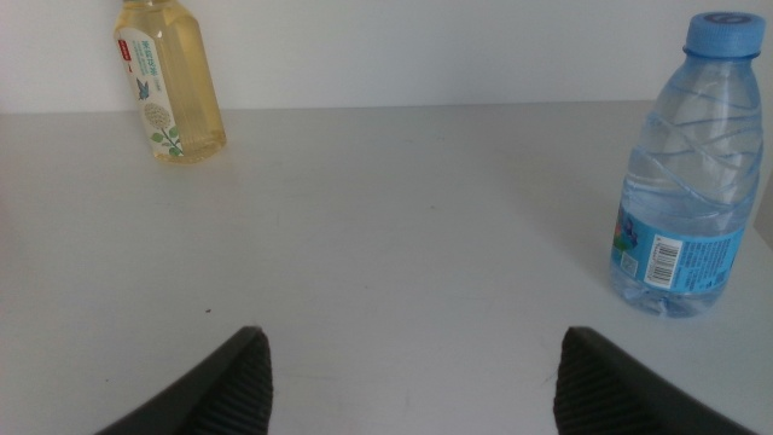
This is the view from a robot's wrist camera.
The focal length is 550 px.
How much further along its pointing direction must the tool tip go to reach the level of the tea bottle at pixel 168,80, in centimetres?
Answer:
39.8 cm
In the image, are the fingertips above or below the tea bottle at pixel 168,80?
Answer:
Below
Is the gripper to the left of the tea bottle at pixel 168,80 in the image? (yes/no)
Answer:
No
